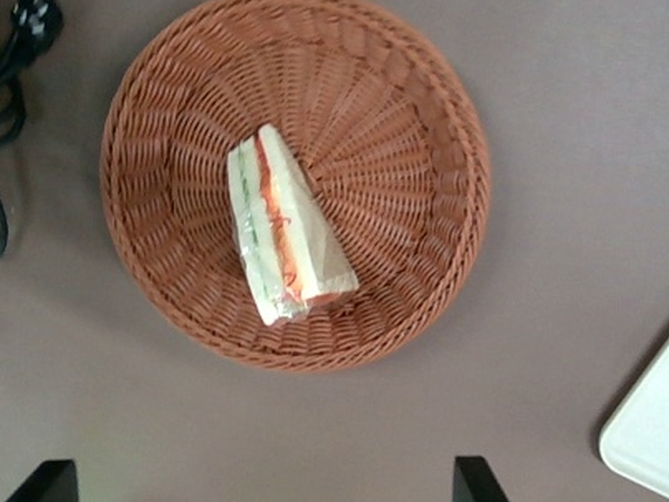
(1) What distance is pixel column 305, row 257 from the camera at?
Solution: About 43.4 centimetres.
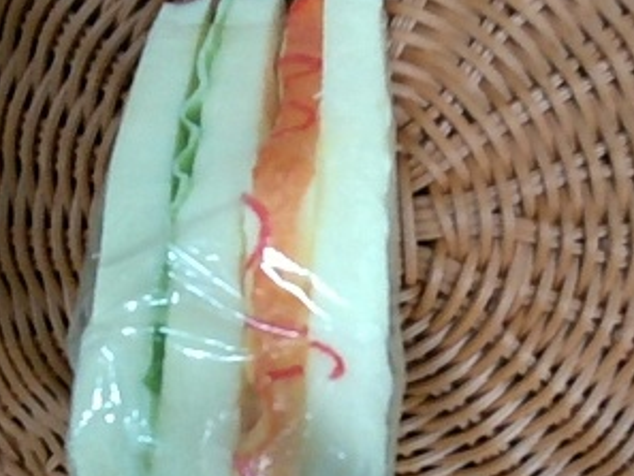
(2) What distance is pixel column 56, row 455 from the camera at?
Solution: About 21.9 centimetres.
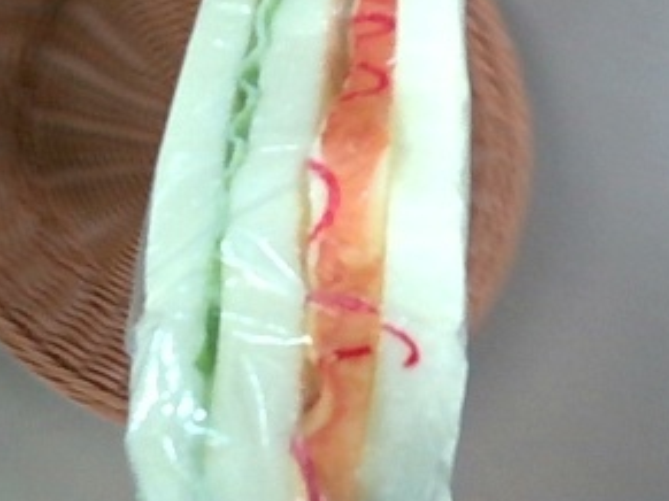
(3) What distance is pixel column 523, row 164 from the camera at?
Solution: About 38.4 centimetres.
